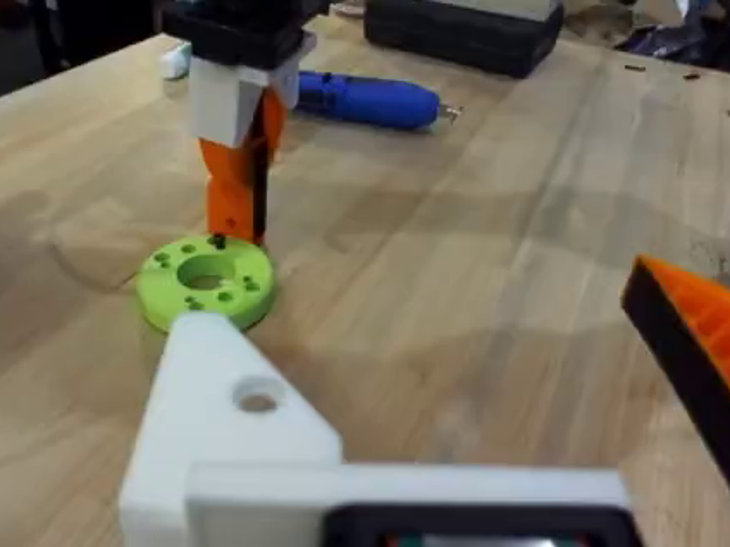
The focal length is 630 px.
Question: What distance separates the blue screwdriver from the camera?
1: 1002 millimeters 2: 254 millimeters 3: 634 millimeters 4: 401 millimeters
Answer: 3

